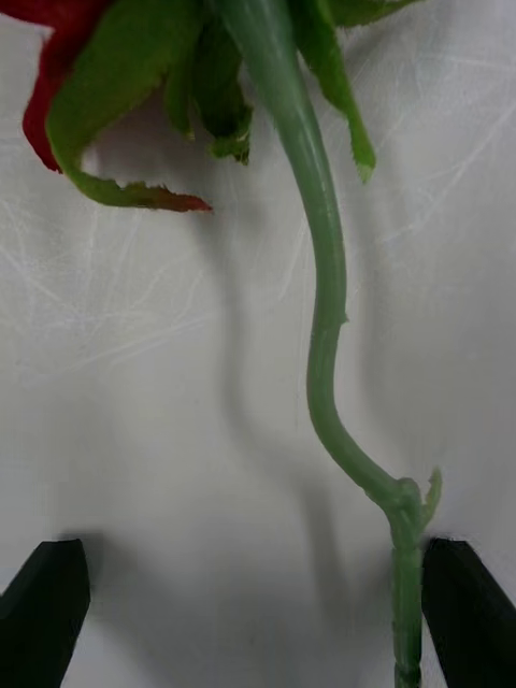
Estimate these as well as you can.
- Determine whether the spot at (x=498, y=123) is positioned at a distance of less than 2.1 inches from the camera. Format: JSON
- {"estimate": false}
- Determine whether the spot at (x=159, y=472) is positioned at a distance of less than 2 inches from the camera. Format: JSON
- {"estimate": false}
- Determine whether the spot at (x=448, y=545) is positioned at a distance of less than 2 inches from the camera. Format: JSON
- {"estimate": false}
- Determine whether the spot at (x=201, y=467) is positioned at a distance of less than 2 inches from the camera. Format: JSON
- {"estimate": false}
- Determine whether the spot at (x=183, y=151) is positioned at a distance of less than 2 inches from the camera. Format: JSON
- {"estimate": false}
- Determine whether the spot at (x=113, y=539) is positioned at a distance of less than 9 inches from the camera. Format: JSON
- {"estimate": true}
